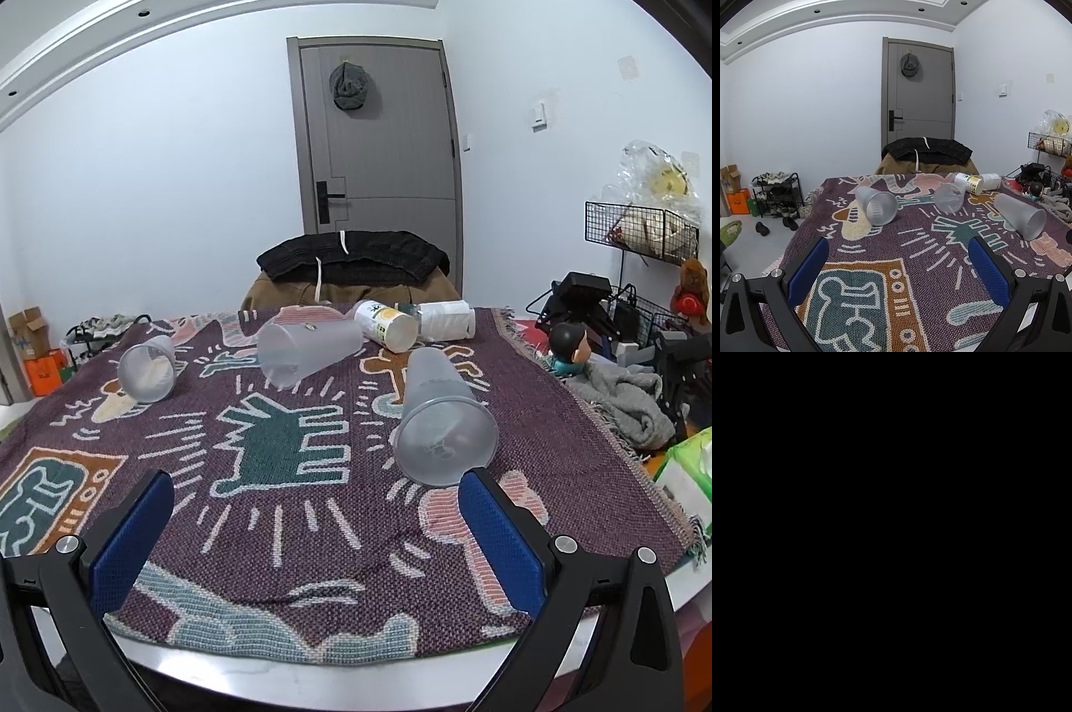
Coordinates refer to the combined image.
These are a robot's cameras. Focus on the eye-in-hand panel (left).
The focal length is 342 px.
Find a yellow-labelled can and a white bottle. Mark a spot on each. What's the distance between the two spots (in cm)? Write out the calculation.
Yellow-labelled can: at (385, 324), depth ~ 49.5 cm
White bottle: at (446, 320), depth ~ 51.2 cm
Gap in the image plane ~ 10.5 cm
Depth gap = 51.2 - 49.5 = 1.7 cm
Distance = sqrt(gap in the image plane**2 + depth gap**2) = sqrt(10.5**2 + 1.7**2) = 10.6 cm
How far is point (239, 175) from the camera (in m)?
1.584
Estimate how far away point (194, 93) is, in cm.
133.8
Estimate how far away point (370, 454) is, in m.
0.316
